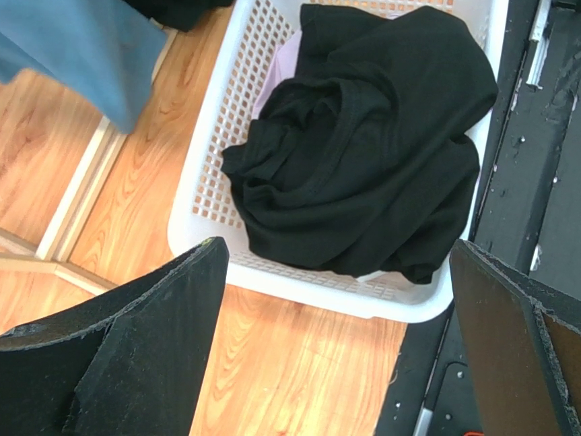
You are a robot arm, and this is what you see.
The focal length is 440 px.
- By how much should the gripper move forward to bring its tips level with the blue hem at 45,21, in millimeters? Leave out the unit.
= 286
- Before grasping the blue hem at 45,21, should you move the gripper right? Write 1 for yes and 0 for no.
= 0
